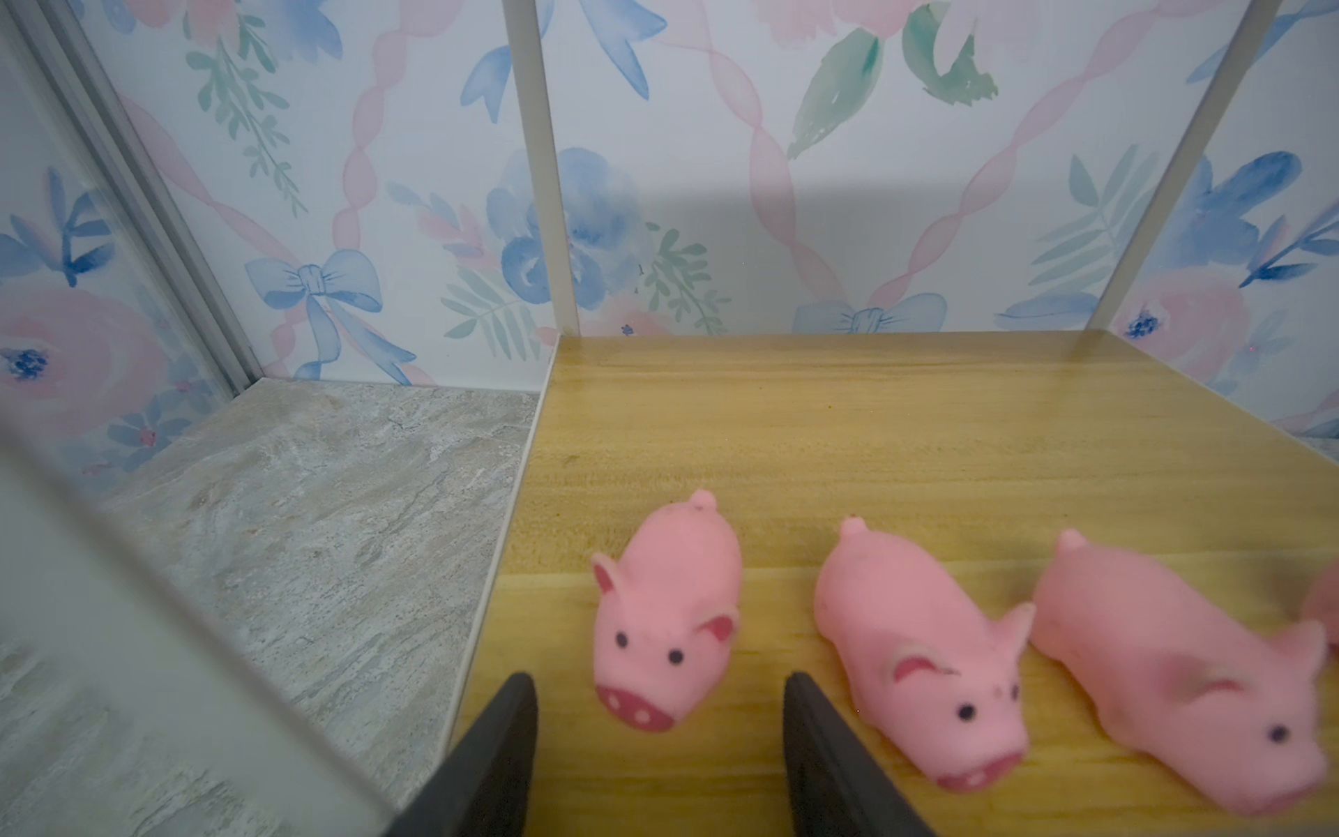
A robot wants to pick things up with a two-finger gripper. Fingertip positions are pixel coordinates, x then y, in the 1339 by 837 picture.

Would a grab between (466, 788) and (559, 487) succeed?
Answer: No

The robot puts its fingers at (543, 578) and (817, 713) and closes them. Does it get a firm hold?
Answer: Yes

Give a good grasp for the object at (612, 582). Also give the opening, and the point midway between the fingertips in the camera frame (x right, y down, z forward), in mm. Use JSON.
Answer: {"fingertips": [[545, 643], [783, 591]], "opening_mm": 59, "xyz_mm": [3, 43, 114]}

